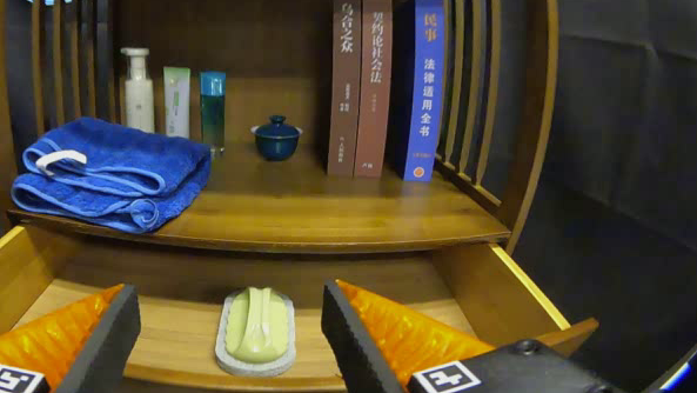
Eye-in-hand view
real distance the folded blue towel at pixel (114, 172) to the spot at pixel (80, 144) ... 76 millimeters
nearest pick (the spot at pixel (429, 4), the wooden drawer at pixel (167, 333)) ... The wooden drawer at pixel (167, 333)
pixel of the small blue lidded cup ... (276, 139)
